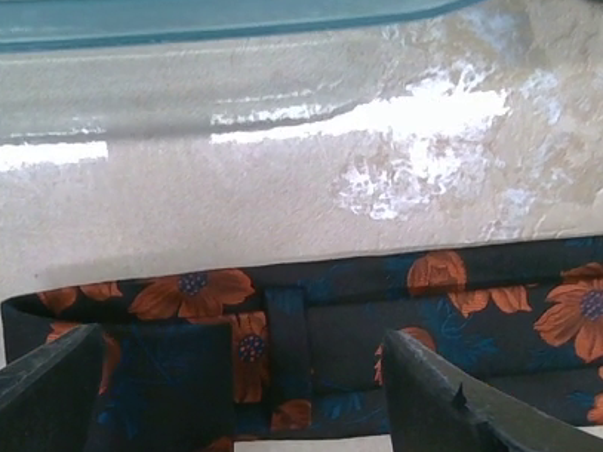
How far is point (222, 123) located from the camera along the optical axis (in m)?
0.210

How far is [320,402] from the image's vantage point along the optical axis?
0.203 metres

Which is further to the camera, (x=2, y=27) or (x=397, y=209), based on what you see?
(x=397, y=209)

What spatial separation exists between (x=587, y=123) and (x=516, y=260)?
0.060 meters

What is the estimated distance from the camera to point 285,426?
0.198 meters

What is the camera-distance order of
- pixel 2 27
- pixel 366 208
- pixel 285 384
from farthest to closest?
pixel 366 208
pixel 285 384
pixel 2 27

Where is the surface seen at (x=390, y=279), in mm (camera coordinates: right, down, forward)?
(32, 20, 211)

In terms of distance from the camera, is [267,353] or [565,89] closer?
[267,353]

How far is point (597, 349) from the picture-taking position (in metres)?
0.215

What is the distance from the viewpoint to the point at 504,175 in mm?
225

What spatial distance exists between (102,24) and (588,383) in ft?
0.668

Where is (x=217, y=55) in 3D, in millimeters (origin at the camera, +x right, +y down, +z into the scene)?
(-31, -61, 209)

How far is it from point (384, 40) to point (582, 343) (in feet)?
0.436

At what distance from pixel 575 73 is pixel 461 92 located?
0.046m

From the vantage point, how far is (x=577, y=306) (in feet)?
0.704

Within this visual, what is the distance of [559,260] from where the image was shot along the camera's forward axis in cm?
22.3

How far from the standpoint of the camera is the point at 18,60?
0.654 ft

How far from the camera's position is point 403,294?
0.211 meters

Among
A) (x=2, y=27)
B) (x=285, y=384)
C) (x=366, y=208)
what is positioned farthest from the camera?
(x=366, y=208)

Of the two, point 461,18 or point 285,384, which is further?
point 461,18

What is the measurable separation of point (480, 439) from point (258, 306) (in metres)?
0.128

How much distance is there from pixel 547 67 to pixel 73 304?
19.6 centimetres

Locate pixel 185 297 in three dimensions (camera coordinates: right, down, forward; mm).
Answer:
(-41, 25, 203)
